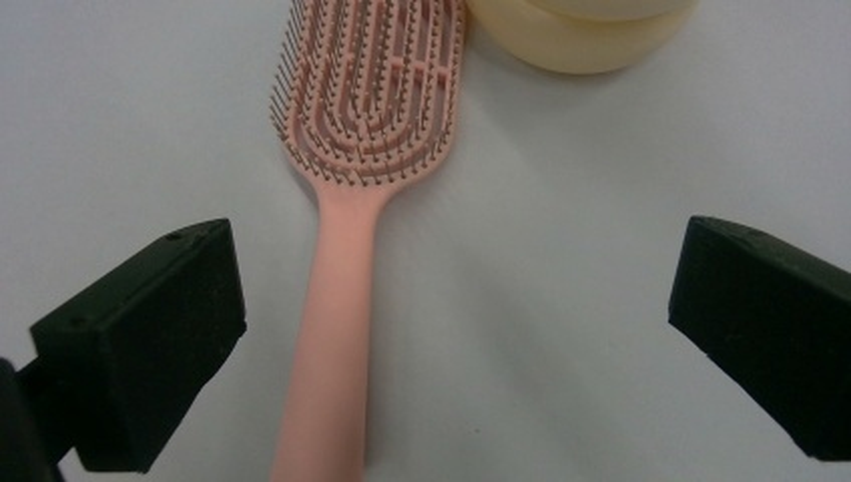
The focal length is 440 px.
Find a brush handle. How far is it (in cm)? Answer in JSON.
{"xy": [324, 426], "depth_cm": 14.1}
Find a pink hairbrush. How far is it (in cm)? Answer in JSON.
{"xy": [364, 95], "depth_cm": 17.6}
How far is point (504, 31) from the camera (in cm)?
17.8
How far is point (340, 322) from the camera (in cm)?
14.9
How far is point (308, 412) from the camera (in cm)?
14.1
